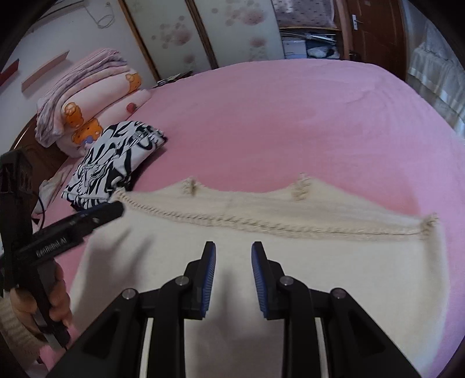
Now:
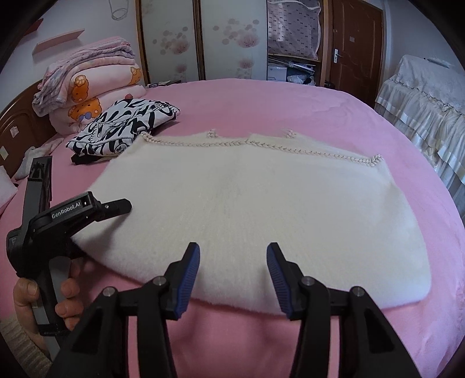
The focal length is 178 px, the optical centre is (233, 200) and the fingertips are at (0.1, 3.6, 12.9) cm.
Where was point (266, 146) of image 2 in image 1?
[252, 227]
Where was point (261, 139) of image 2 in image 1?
[248, 208]
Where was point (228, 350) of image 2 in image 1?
out of view
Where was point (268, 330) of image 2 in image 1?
out of view
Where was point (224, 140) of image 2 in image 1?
[200, 207]
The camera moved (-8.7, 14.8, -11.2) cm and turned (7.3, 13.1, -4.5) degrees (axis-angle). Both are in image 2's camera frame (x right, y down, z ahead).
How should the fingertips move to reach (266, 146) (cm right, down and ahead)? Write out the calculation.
Match in image 1: (252, 227)
Lens distortion: small
Without the rotation = (252, 227) rotated by (-7.3, -13.1, 4.5) degrees = (208, 251)
Shift in y = 251 - 146 = 105 px
Pixels from centre = 251 - 200 = 51 px
Depth = (focal length * move down - pixels from centre * move ahead) / shift = (178 * 14.8 - 51 * (-11.2)) / 105 = (2634.4 - (-571.2)) / 105 = 3205.6 / 105 = 30.5 cm
Right of the camera ≈ 5.9 cm
Down from the camera ≈ -9.7 cm
Offset = (right, down, depth) - fingertips = (5.9, -9.7, 30.5) - (0.1, 3.6, 12.9) = (5.8, -13.3, 17.6) cm
Would closing now pinch that exact spot? no
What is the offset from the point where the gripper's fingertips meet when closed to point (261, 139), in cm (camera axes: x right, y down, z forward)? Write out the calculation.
Match in image 1: (248, 208)
Lens distortion: small
Without the rotation = (248, 208) rotated by (-7.3, -13.1, 4.5) degrees = (205, 231)
Shift in y = 231 - 139 = 92 px
Pixels from centre = 231 - 200 = 31 px
Depth = (focal length * move down - pixels from centre * move ahead) / shift = (178 * 14.8 - 31 * (-11.2)) / 92 = (2634.4 - (-347.2)) / 92 = 2981.6 / 92 = 32.4 cm
Right of the camera ≈ 5.5 cm
Down from the camera ≈ -11.7 cm
Offset = (right, down, depth) - fingertips = (5.5, -11.7, 32.4) - (0.1, 3.6, 12.9) = (5.4, -15.3, 19.5) cm
Would closing now pinch that exact spot? no
